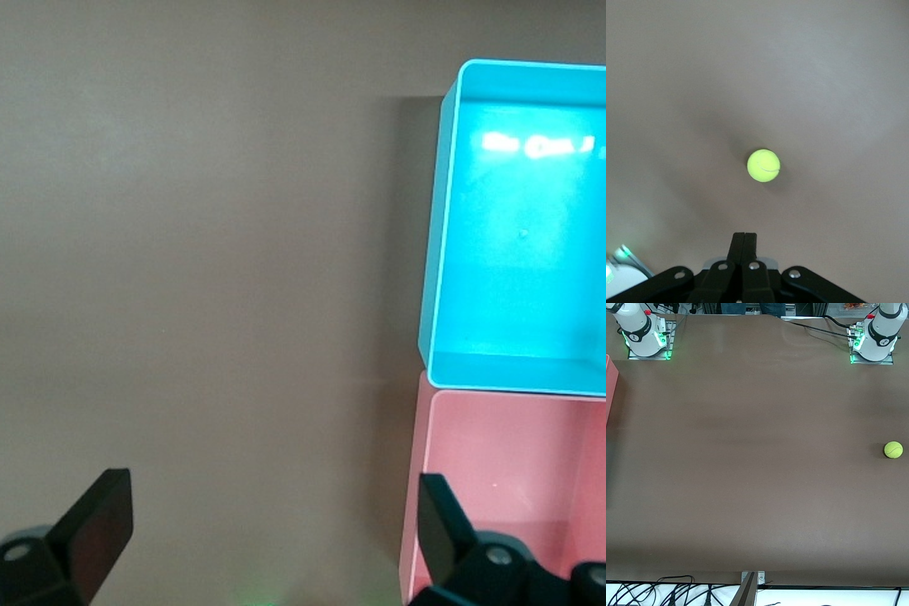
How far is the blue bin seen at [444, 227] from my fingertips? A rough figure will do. 38 cm
